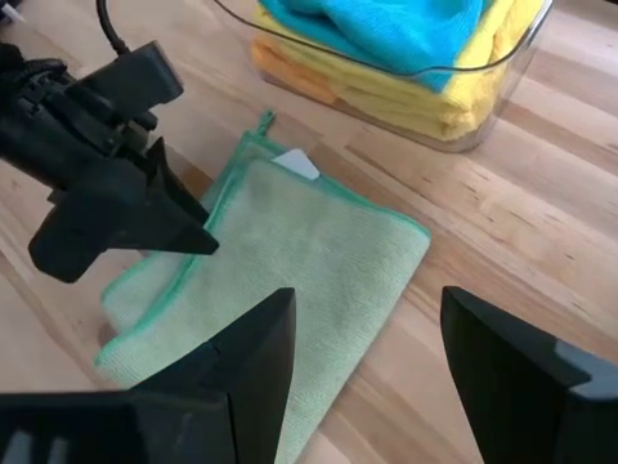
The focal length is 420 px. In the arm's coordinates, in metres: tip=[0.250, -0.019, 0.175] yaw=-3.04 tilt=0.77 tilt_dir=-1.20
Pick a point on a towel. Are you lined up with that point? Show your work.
Towel: at (404, 36)
Where the gripper would land if lowered vertically: (421, 361)
Error right in the picture ~ 0.010 m (as if seen from straight overhead; perspective puts the point's pixel left of the landing spot)
Error up in the picture ~ 0.180 m
Picture right, in the arm's axes = (cos(yaw), sin(yaw)) = (cos(-3.04), sin(-3.04)) = (-0.995, -0.101)
Picture up, in the arm's axes = (-sin(yaw), cos(yaw)) = (0.101, -0.995)
Move = error right * picture right + error up * picture up = 0.010 * (-0.995, -0.101) + 0.180 * (0.101, -0.995) = (0.008, -0.180) m
Goal = tip + move = (0.250, -0.019) + (0.008, -0.180) = (0.258, -0.199) m
Length of the move = sqrt(0.008**2 + (-0.180)**2) = 0.180 m
Lined up (within 0.02 m)? 0.180 >= 0.02, so no
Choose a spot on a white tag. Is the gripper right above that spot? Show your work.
White tag: at (292, 160)
Where the gripper would land if lowered vertically: (421, 361)
Error right in the picture ~ -0.096 m
Error up in the picture ~ 0.166 m
Picture right, in the arm's axes = (cos(yaw), sin(yaw)) = (cos(-3.04), sin(-3.04)) = (-0.995, -0.101)
Picture up, in the arm's axes = (-sin(yaw), cos(yaw)) = (0.101, -0.995)
Move = error right * picture right + error up * picture up = -0.096 * (-0.995, -0.101) + 0.166 * (0.101, -0.995) = (0.112, -0.155) m
Goal = tip + move = (0.250, -0.019) + (0.112, -0.155) = (0.362, -0.174) m
Length of the move = sqrt(0.112**2 + (-0.155)**2) = 0.191 m
Lined up (within 0.02 m)? 0.191 >= 0.02, so no
